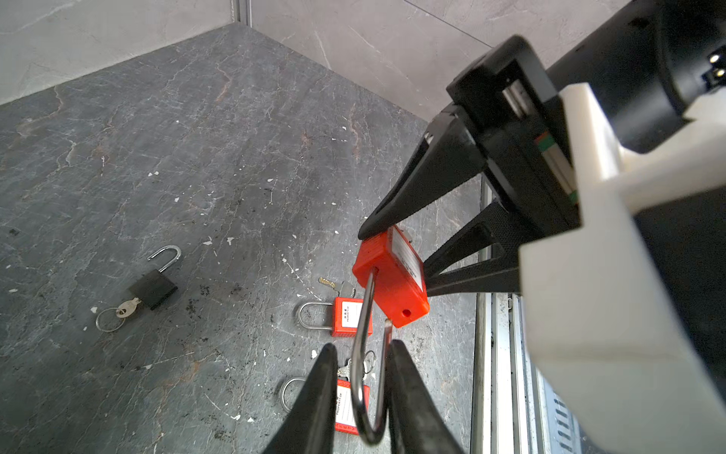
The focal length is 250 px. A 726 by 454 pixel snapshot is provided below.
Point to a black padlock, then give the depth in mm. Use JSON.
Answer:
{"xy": [153, 288], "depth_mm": 262}

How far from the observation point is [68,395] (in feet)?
0.696

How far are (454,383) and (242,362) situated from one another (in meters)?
0.246

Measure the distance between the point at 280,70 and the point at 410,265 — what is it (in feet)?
1.971

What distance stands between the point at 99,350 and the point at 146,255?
92 mm

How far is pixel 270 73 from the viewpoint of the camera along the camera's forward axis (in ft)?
1.850

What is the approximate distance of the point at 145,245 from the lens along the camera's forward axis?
293 mm

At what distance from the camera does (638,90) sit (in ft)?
0.296

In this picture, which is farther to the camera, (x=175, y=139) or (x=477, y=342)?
(x=175, y=139)

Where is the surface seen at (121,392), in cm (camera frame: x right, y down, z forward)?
(-21.0, 14.5, 22.2)

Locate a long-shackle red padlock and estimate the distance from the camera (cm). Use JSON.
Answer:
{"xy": [392, 275], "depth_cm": 11.9}

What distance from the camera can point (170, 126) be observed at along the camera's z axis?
399 millimetres

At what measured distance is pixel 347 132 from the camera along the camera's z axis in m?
0.527

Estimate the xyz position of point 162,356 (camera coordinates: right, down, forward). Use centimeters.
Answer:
(-19.1, 12.7, 24.4)

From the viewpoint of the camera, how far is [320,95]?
1.882 ft

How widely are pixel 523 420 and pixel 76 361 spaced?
47.0 centimetres

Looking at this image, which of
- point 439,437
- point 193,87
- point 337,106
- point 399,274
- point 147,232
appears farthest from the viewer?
point 337,106

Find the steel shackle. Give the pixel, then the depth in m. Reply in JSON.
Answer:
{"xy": [358, 366], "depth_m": 0.083}

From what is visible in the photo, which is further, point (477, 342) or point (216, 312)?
point (477, 342)

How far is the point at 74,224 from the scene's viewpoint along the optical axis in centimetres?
28.3
